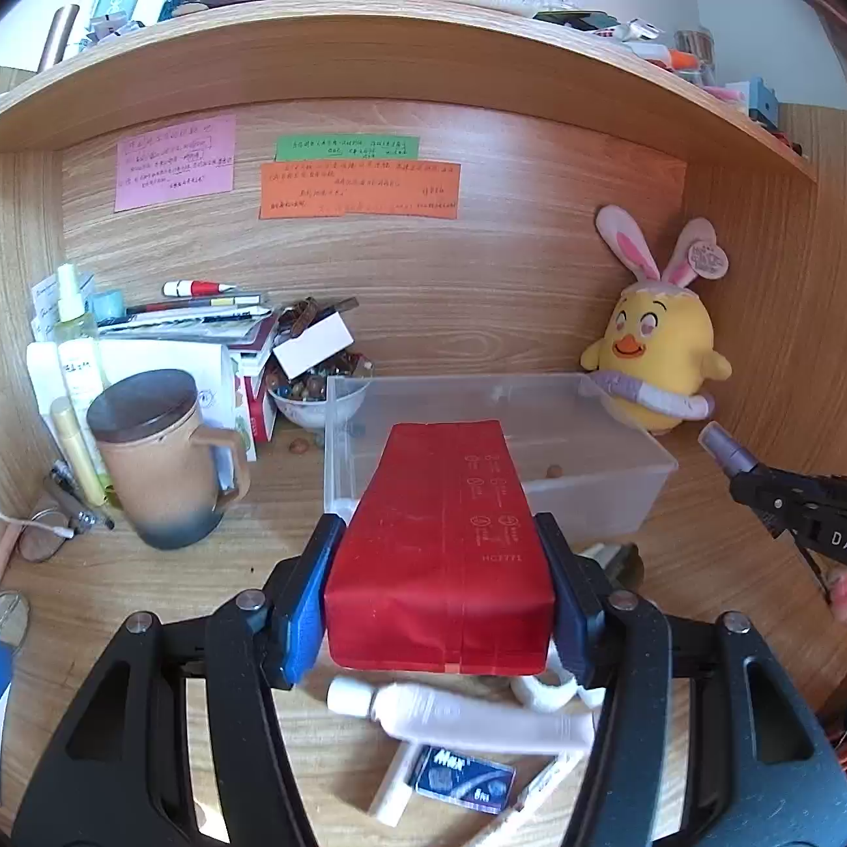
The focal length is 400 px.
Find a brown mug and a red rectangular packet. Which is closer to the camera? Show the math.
Brown mug: at (154, 439), depth ≈ 20.5 cm
Red rectangular packet: at (440, 577), depth ≈ 8.9 cm
Comparison: 8.9 < 20.5
Answer: red rectangular packet
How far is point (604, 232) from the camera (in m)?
0.422
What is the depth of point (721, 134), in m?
0.213
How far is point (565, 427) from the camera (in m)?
0.426
